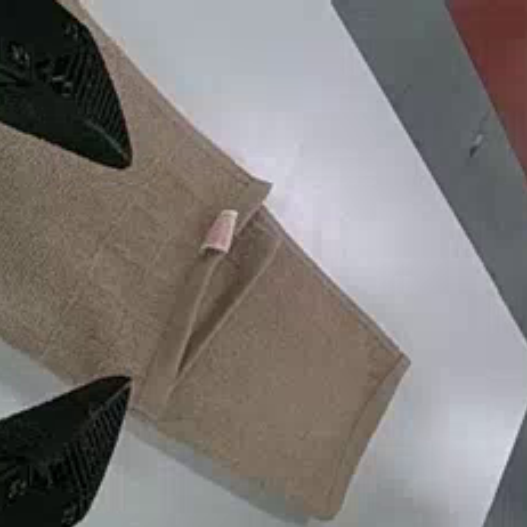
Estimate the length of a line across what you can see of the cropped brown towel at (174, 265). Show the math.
Real size ≈ 17.0 cm
Edge pixels: (69, 378), (255, 180)
Size in pixels = √((255 − 69)² + (378 − 180)²) = 272 px
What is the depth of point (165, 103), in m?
0.314
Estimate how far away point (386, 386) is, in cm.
44.4
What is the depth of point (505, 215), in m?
2.260
